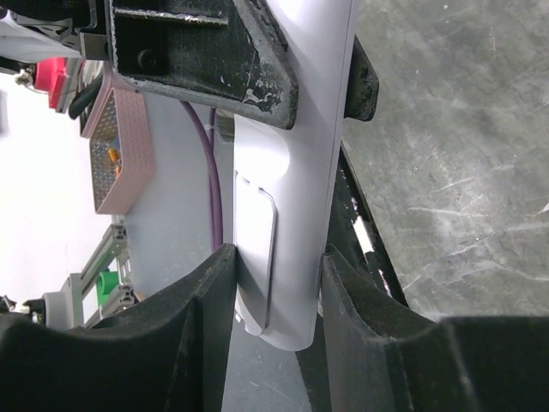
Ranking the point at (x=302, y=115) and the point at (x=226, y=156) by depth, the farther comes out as the point at (x=226, y=156).
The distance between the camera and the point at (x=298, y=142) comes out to 108 mm.
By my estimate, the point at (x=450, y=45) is 242 mm from the camera.
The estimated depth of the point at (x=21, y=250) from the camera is 2218 mm.
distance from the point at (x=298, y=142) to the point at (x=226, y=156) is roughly 345 mm
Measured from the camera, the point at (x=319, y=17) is 93 mm away.
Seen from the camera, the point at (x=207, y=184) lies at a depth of 480 mm.
